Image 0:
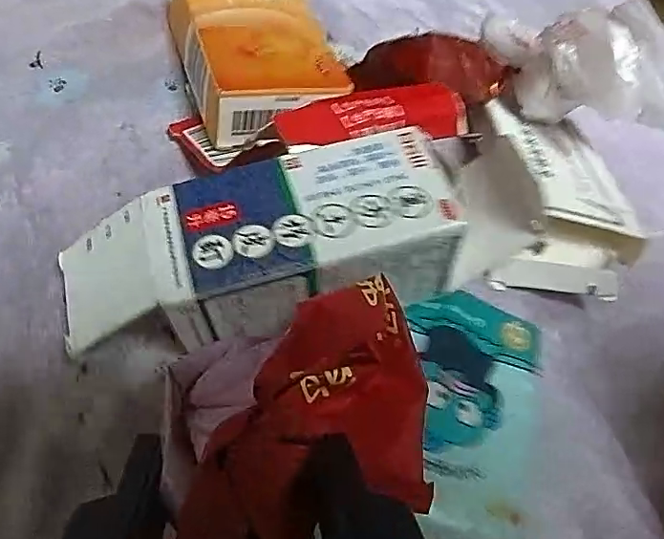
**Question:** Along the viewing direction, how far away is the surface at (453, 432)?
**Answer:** 14.4 cm.

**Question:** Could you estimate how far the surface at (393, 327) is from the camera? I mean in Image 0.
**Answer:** 13.2 cm.

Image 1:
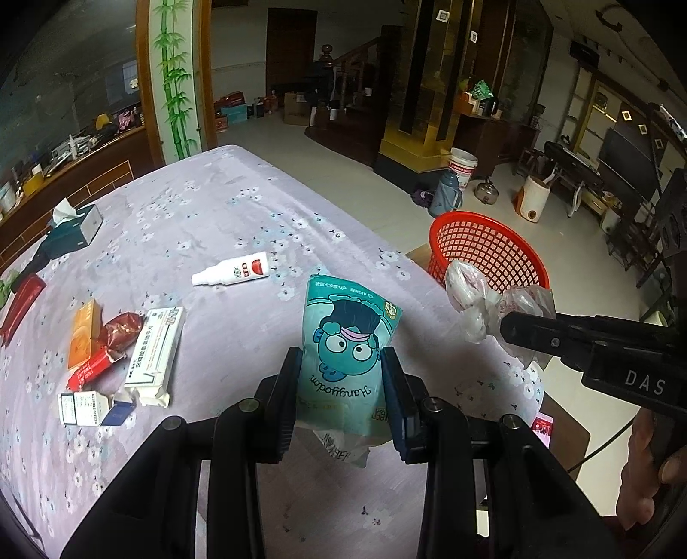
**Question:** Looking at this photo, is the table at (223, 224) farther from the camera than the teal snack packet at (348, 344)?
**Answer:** Yes.

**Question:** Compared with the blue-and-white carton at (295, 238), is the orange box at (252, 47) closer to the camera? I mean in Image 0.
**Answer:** No.

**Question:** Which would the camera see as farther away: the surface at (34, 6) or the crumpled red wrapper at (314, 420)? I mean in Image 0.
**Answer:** The surface at (34, 6).

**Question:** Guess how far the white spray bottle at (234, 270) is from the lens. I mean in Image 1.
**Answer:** 28.8 cm.

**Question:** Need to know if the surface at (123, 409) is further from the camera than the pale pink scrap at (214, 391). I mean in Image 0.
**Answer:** Yes.

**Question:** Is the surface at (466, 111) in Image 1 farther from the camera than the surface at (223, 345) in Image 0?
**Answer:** Yes.

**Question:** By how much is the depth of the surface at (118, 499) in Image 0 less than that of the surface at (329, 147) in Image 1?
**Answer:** 252.9 cm.

